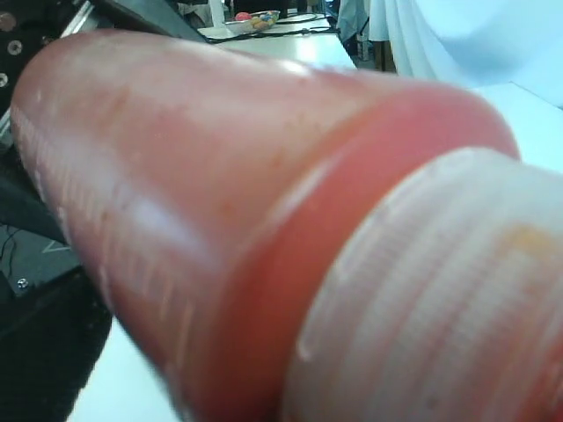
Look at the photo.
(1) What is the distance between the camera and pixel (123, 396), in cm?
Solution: 32.4 centimeters
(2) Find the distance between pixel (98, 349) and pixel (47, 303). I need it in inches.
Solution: 1.1 inches
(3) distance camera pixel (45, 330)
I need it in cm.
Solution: 9.0 centimeters
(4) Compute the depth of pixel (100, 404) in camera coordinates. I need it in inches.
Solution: 12.3 inches
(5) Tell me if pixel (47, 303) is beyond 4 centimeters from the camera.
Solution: Yep
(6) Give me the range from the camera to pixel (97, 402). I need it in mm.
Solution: 316 millimeters
